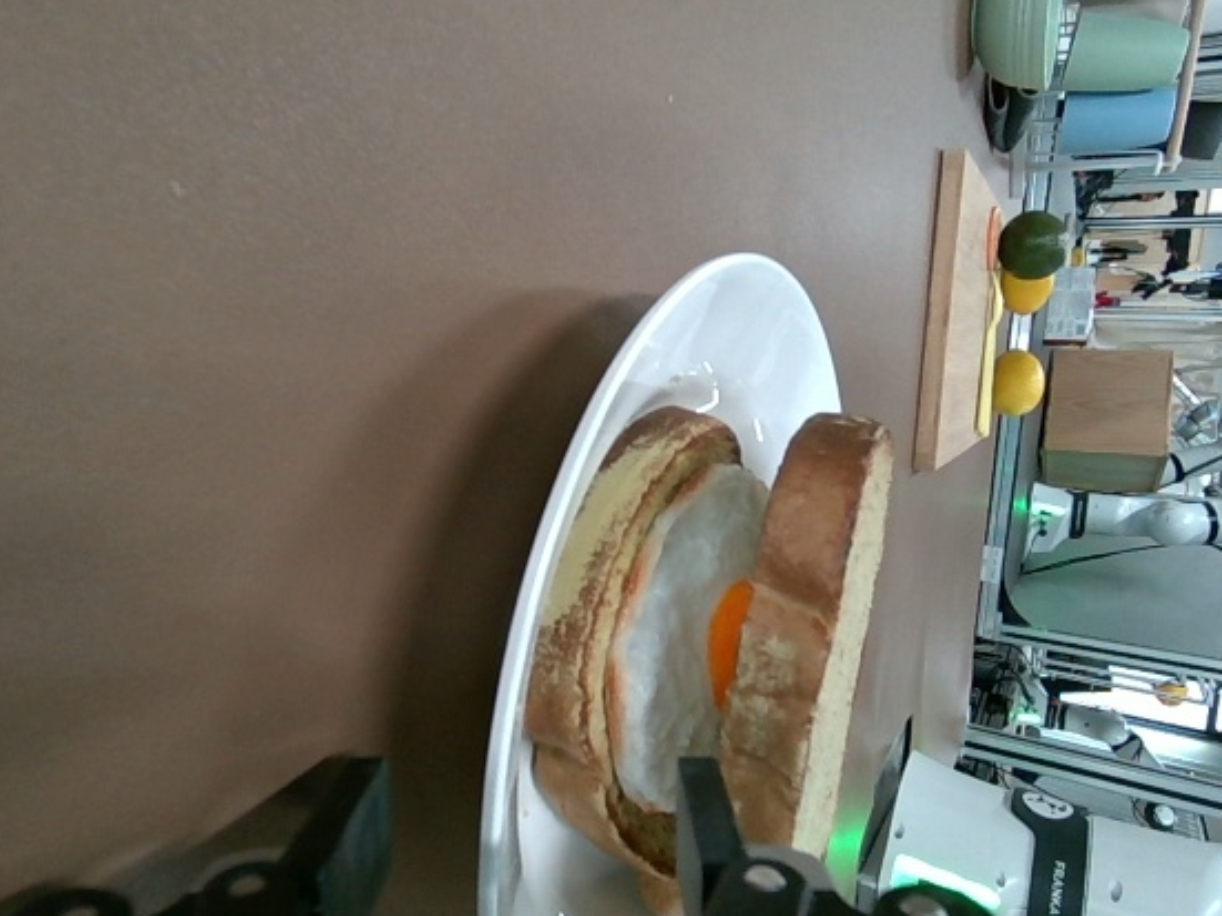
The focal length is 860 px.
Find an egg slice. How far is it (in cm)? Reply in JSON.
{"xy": [699, 548], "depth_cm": 21.1}
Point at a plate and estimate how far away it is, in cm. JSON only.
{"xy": [735, 349], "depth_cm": 24.0}
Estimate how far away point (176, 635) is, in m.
0.123
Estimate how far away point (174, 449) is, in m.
0.120
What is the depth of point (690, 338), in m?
0.213
